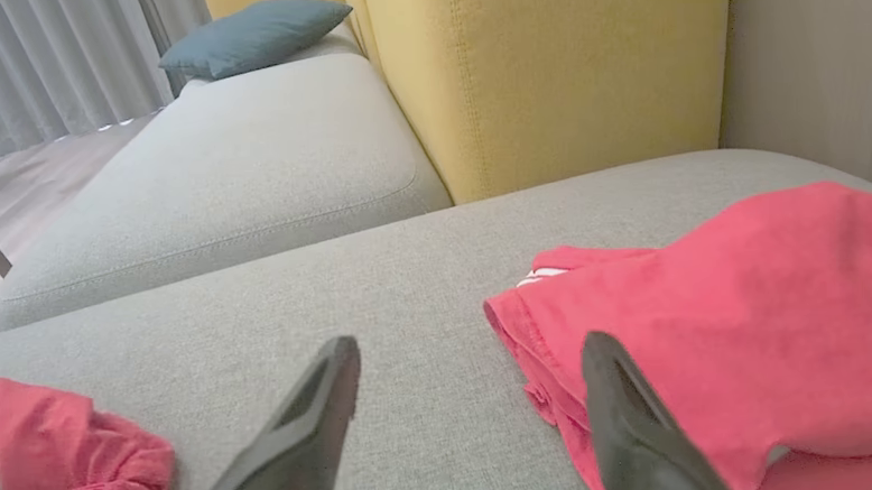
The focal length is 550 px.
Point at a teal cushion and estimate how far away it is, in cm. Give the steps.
Pixel: (279, 26)
Opposite edges: (176, 71), (338, 2)
Apparent size = √((338 - 176)² + (71 - 2)²) = 176 px
Real size ≈ 52.8 cm
Depth = focal length × real size / apparent size = 550 × 52.8 / 176 = 165.0 cm
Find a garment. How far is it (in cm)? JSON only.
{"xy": [843, 351], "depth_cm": 21.0}
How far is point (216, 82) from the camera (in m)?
1.44
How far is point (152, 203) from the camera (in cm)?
68.2
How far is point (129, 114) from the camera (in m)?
3.38
